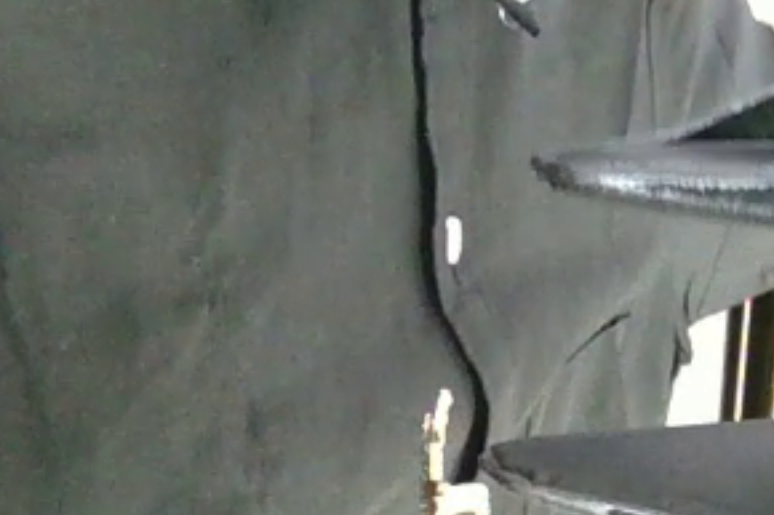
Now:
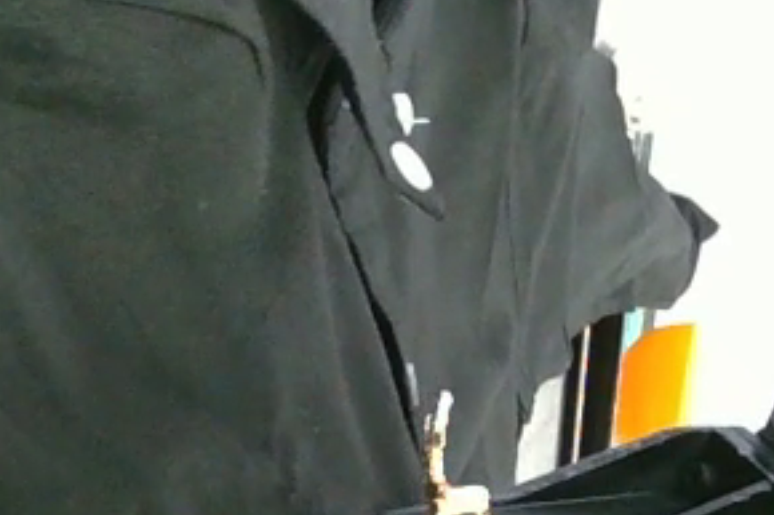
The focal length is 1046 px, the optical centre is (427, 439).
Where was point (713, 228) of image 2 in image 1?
out of view
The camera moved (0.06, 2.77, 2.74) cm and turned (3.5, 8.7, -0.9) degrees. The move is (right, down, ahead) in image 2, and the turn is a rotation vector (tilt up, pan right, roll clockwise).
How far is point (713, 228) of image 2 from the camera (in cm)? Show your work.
In image 1: out of view, so can't triangulate
Estimated depth ~ 84.6 cm
